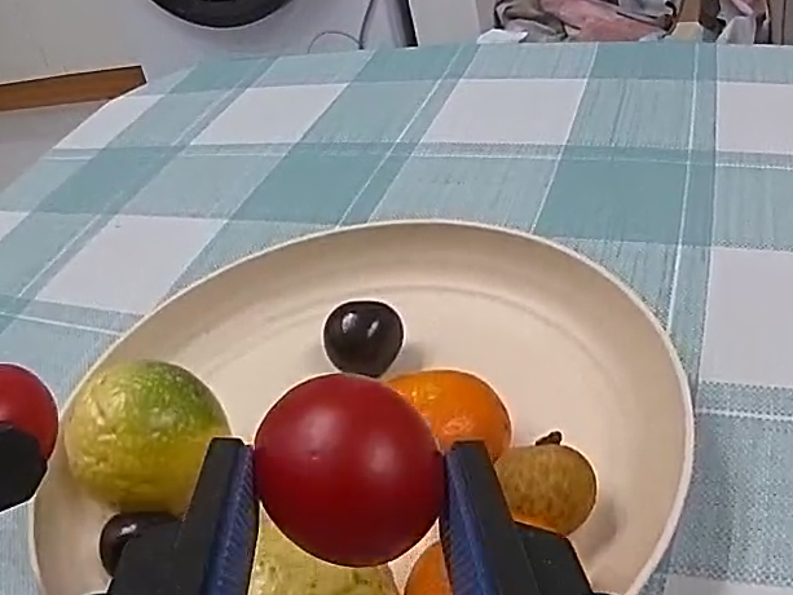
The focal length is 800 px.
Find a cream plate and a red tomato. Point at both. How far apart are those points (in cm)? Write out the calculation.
Cream plate: at (577, 357), depth ≈ 24.9 cm
Red tomato: at (347, 467), depth ≈ 11.2 cm
Offset in the image plane ≈ 7.5 cm
Depth offset = 24.9 - 11.2 = 13.7 cm
Straight-line distance = sqrt(offset in the image plane^2 + depth offset^2) = sqrt(7.5^2 + 13.7^2) = 15.6 cm
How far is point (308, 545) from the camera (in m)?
0.12
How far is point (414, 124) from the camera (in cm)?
42.5
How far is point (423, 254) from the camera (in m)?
0.29
